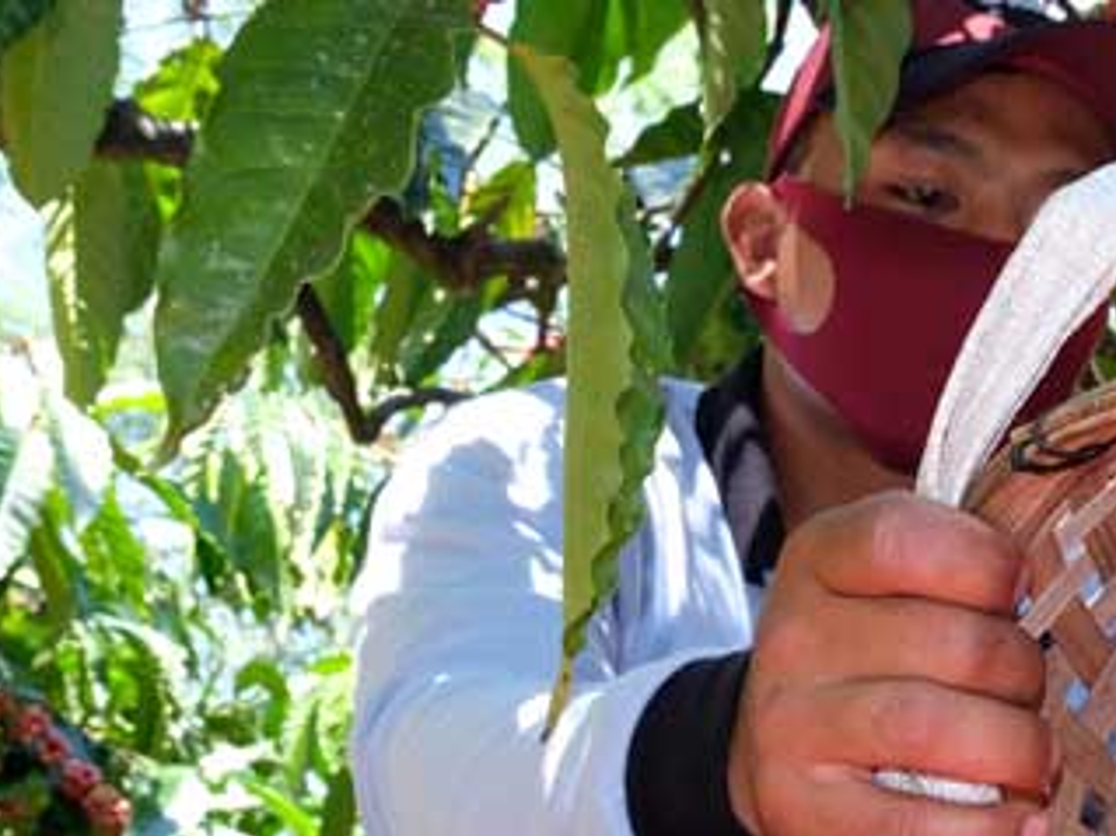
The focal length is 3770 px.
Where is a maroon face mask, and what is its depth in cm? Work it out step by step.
Pixel: (897, 320)
Edge pixels: (774, 197), (1030, 418)
Size in the image = √((1030 - 774)² + (418 - 197)²) = 338 px
Real size ≈ 12.6 cm
Depth = focal length · real size / size in the image = 3770 · 12.6 / 338 = 140.5 cm
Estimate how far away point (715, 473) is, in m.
1.467
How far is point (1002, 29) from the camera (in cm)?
142.8
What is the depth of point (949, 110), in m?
1.428
